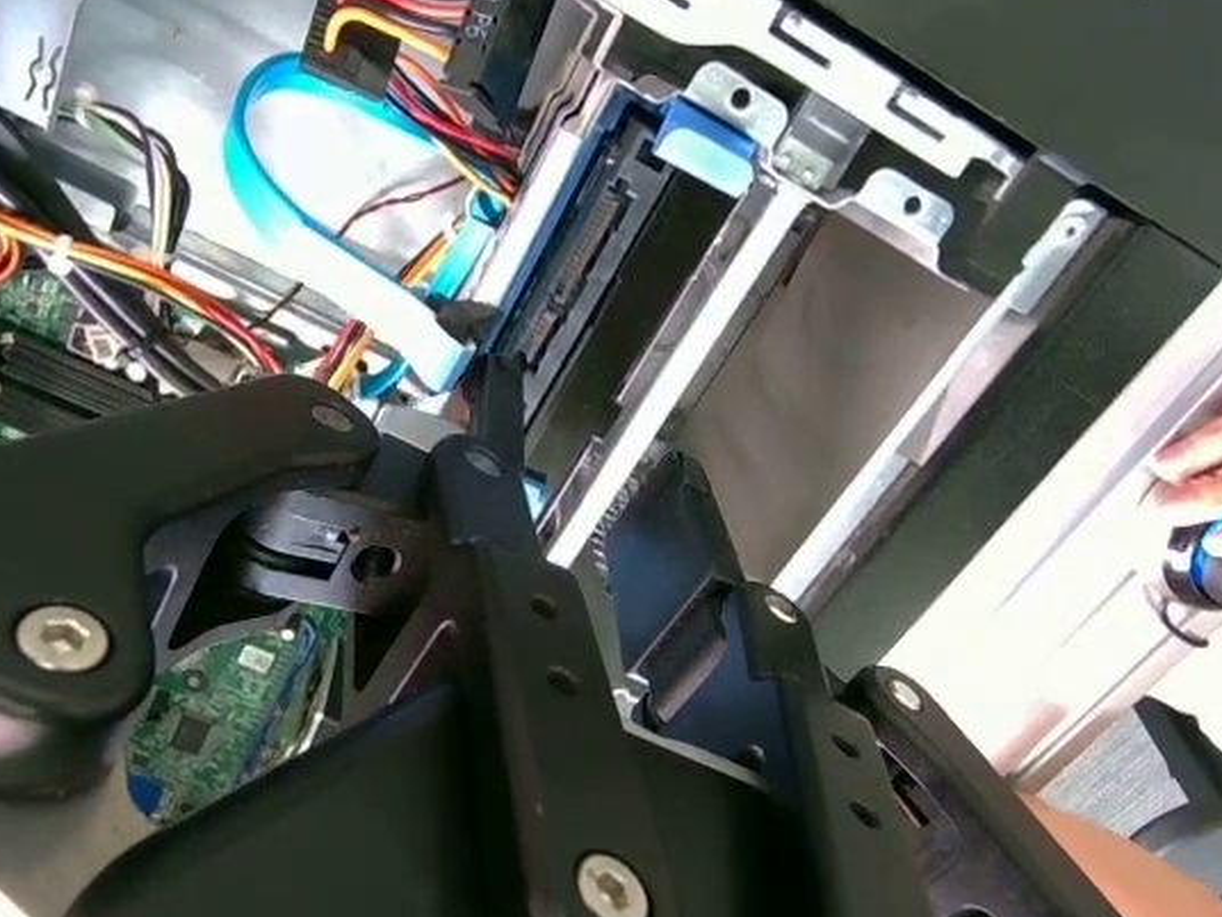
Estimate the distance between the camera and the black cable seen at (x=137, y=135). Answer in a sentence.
I'd say 25.6 centimeters.
